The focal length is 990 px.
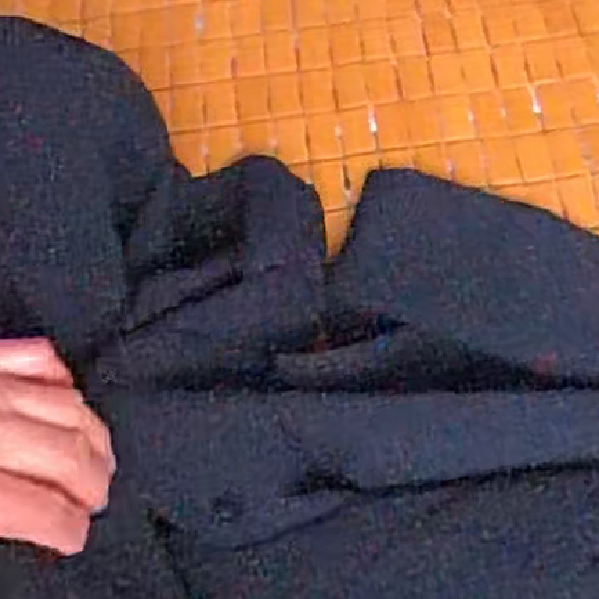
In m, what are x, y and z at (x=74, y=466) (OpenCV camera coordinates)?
(-0.085, 0.062, 0.405)

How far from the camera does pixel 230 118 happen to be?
0.606 meters

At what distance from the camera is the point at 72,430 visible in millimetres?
408

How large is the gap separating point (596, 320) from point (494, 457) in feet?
0.284

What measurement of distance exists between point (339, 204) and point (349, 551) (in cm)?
20.6

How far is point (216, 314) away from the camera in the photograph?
1.563 feet

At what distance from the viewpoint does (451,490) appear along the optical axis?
444mm

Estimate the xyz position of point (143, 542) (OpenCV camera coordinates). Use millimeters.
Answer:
(-63, 98, 439)

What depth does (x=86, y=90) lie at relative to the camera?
51.7 centimetres

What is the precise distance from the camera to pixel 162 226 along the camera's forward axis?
0.506 metres

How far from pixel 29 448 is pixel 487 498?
0.191 meters

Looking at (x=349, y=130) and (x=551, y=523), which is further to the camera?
(x=349, y=130)

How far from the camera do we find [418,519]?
443 millimetres

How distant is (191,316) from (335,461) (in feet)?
0.312

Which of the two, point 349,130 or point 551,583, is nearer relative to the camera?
point 551,583

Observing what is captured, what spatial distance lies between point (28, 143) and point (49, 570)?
201 millimetres

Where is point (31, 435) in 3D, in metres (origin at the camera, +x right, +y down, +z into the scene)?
(-0.099, 0.049, 0.394)

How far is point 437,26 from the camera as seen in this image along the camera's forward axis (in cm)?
62.2

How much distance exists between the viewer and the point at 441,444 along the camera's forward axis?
44.4 cm

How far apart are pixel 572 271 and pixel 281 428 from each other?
6.72 inches
